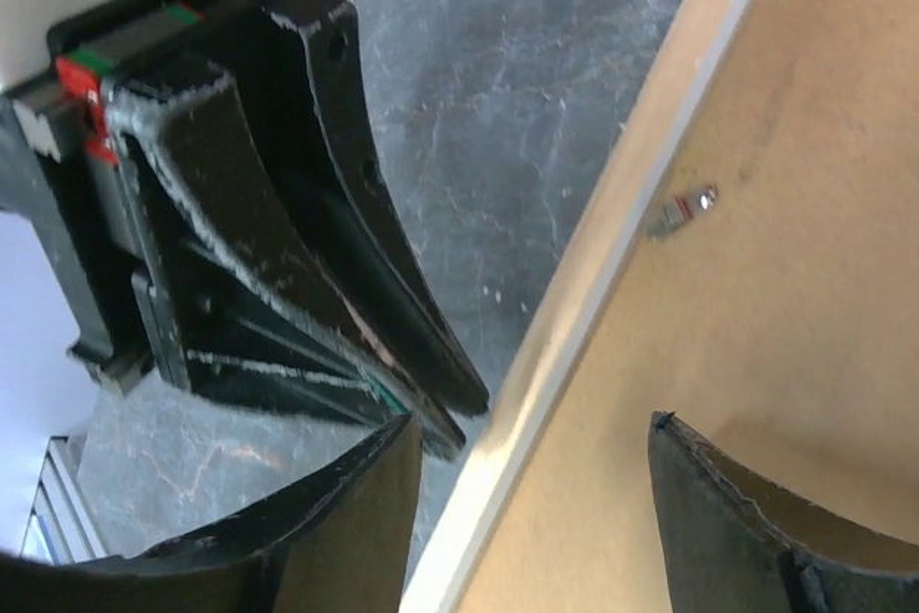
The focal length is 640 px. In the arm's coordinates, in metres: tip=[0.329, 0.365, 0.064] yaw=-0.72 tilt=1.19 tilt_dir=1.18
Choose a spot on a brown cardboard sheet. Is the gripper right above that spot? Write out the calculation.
Brown cardboard sheet: pixel (893, 323)
Where the gripper would land: (627, 436)
Gap right in the image: about 0.070 m
Gap up in the image: about 0.023 m
Image right, in the arm's axes = (cos(yaw), sin(yaw)) = (cos(-0.72), sin(-0.72)) = (0.752, -0.659)
Image up, in the arm's axes = (-sin(yaw), cos(yaw)) = (0.659, 0.752)
Move = gap right * image right + gap up * image up = 0.070 * (0.752, -0.659) + 0.023 * (0.659, 0.752) = (0.068, -0.029) m
New position = tip + move = (0.329, 0.365) + (0.068, -0.029) = (0.397, 0.336) m
Distance to move = sqrt(0.068^2 + (-0.029)^2) = 0.074 m
Lined up (within 0.02 m)? 0.074 >= 0.02, so no
